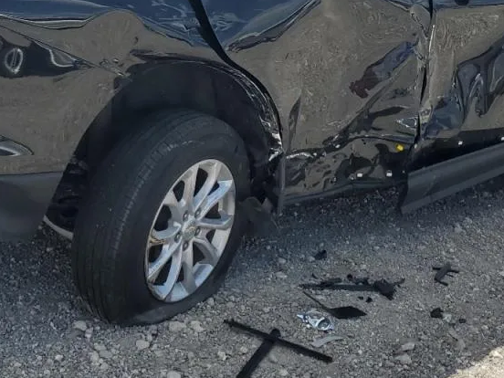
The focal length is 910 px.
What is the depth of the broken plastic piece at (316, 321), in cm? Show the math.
Edges: (296, 315), (334, 325)
Actual span ~ 15.2 cm
Span in the image = sqrt((334 - 296)**2 + (325 - 315)**2) = 39 px
Depth = focal length * actual span / span in the image = 910 * 15.2 / 39 = 354.7 cm
